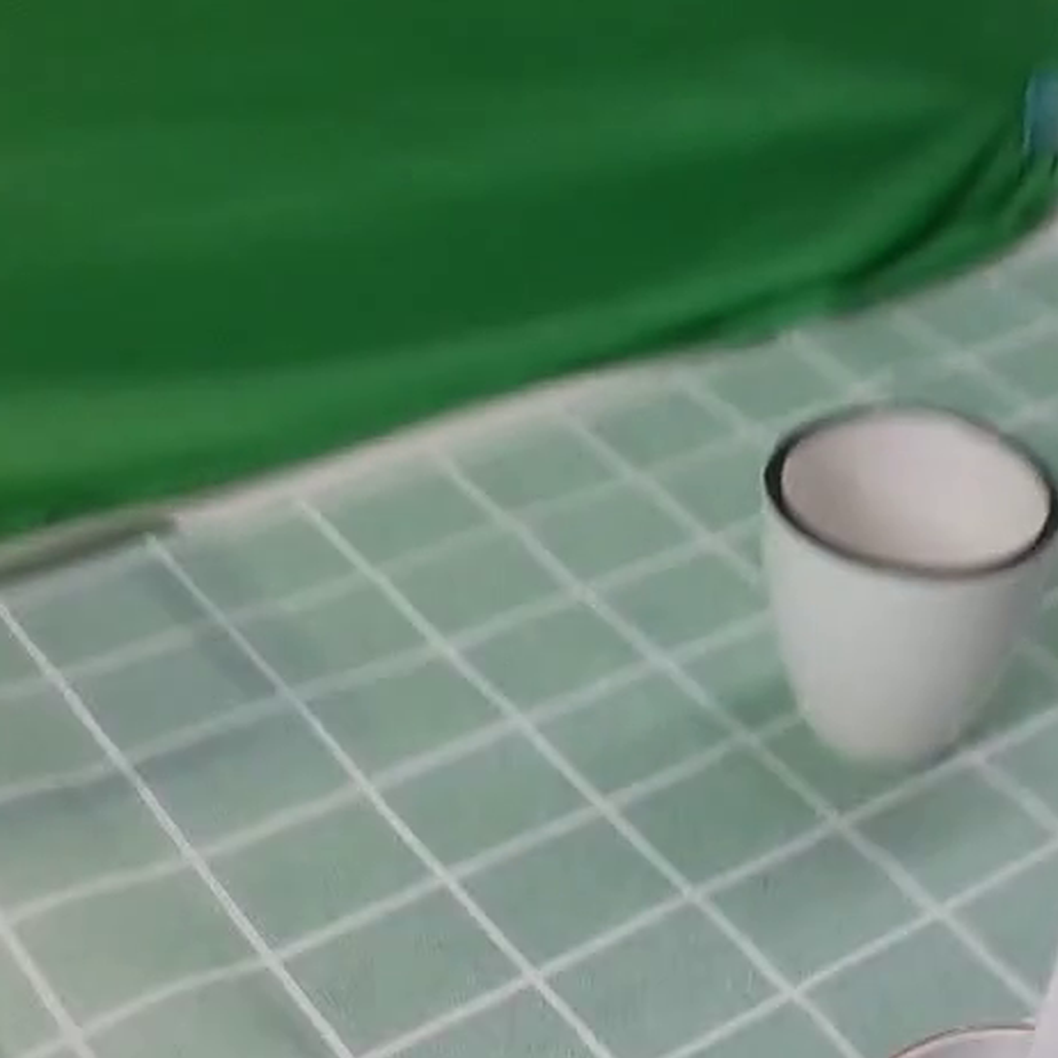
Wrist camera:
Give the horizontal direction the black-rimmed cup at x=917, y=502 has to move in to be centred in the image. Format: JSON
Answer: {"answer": "left"}
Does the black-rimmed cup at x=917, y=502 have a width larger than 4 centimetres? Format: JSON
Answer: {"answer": true}
